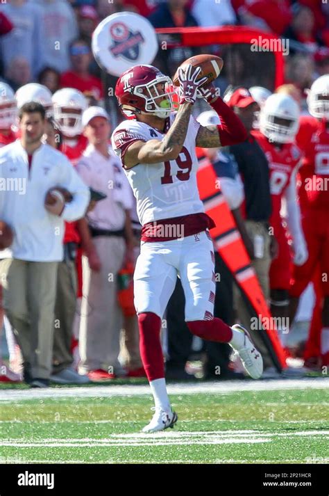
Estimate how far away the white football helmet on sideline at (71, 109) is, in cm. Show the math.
Opposite edges: (70, 87), (70, 138)
True size ≈ 39.9 cm
Size in the image = 138 − 87 = 51 px
Focal length ≈ 1250 px
Distance from the camera = focal length × true size ÷ size in the image = 1250 × 39.9 ÷ 51 = 977.9 cm
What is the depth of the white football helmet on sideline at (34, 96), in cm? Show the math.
Opposite edges: (15, 100), (51, 100)
True size ≈ 28.3 cm
Size in the image = 51 − 15 = 36 px
Distance from the camera = focal length × true size ÷ size in the image = 1250 × 28.3 ÷ 36 = 982.6 cm
